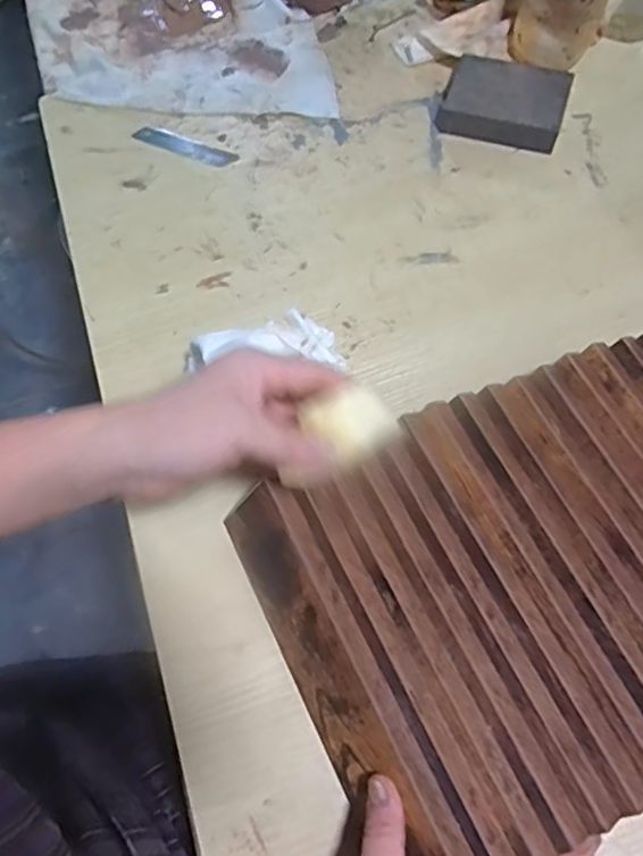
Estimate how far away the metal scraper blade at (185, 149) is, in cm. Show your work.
Edges: (137, 130), (232, 163)
Actual size ≈ 8.9 cm
Apparent size = √((232 − 137)² + (163 − 130)²) = 101 px
Focal length ≈ 640 px
Distance from the camera = focal length × actual size / apparent size = 640 × 8.9 / 101 = 56.4 cm
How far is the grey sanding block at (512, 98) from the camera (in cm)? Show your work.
Edges: (442, 92), (563, 118)
Actual size ≈ 10.6 cm
Apparent size = √((563 − 442)² + (118 − 92)²) = 124 px
Distance from the camera = focal length × actual size / apparent size = 640 × 10.6 / 124 = 54.7 cm
